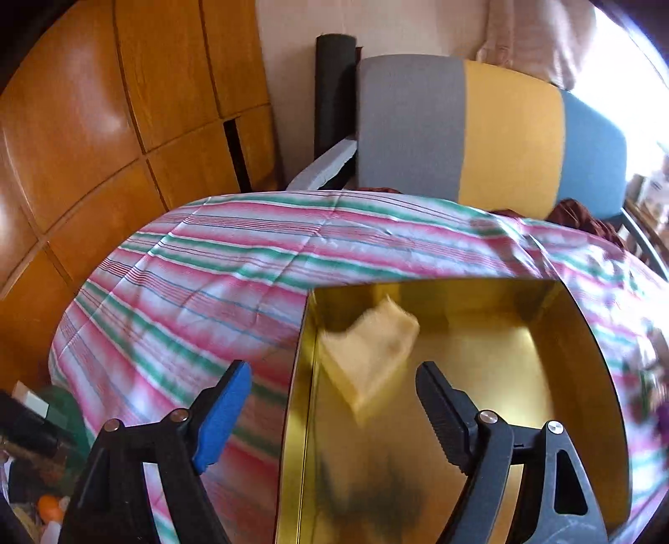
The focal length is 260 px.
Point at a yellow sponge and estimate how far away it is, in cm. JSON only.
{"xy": [363, 359], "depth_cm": 18.6}
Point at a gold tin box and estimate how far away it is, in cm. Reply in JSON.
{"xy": [514, 342], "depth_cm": 21.4}
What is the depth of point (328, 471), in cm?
16.2
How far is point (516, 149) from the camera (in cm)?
58.3
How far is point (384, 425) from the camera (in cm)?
18.4
